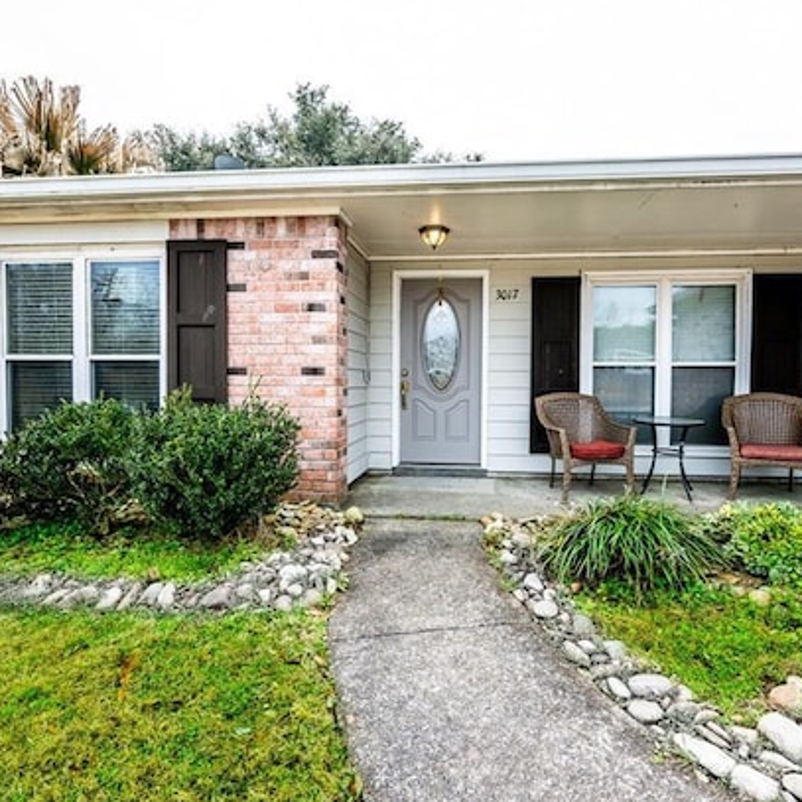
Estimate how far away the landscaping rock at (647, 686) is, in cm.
206.8
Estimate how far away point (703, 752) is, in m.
1.720
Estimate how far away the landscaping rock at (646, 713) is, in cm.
194.7
